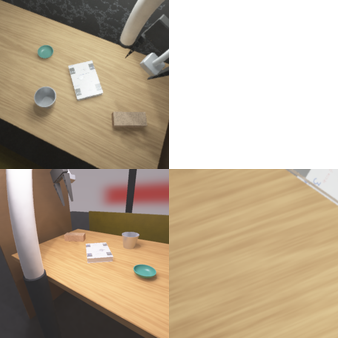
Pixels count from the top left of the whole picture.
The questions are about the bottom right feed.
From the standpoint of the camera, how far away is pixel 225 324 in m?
0.390

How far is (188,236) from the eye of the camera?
14.06 inches

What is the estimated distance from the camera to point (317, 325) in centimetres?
41.7

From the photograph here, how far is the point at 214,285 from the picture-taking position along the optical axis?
1.233 ft

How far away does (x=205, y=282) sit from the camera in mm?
373
